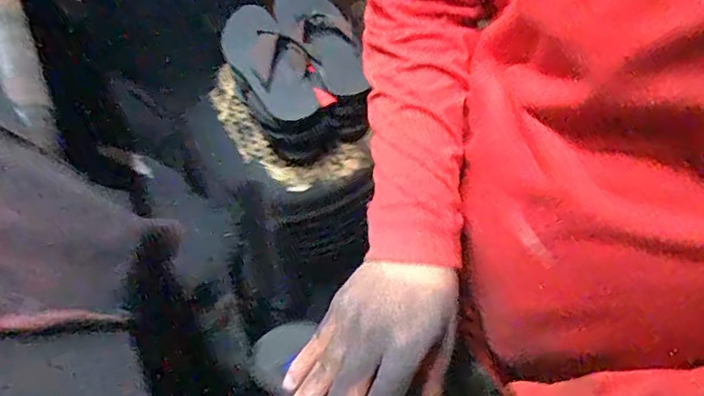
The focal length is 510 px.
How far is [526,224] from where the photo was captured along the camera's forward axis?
1.046 feet

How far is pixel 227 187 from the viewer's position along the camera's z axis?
0.732 metres

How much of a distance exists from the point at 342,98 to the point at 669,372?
475mm

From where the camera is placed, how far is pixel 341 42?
684 millimetres

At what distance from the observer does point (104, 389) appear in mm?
288

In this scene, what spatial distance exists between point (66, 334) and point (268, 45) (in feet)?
1.584

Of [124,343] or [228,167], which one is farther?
[228,167]

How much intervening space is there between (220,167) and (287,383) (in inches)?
17.42

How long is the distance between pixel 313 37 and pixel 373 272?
428 mm

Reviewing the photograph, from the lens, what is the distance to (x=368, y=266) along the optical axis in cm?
36.7

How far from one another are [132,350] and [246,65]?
434 mm

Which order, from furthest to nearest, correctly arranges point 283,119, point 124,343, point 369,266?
point 283,119
point 369,266
point 124,343

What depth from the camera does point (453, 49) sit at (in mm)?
380

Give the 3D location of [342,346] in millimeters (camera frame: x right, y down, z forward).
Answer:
(-7, 98, 343)

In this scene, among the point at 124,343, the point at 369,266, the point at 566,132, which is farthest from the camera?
the point at 369,266

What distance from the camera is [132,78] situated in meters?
0.696

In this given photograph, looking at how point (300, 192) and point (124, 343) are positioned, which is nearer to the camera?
point (124, 343)

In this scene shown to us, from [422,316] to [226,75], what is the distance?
0.578 m

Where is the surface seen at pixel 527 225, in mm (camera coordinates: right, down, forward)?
(108, 17, 319)

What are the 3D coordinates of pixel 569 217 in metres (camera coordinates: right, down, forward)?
(0.124, 0.011, 0.296)

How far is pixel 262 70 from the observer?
658mm

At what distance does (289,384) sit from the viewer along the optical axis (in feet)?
1.225

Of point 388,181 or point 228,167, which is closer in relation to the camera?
point 388,181
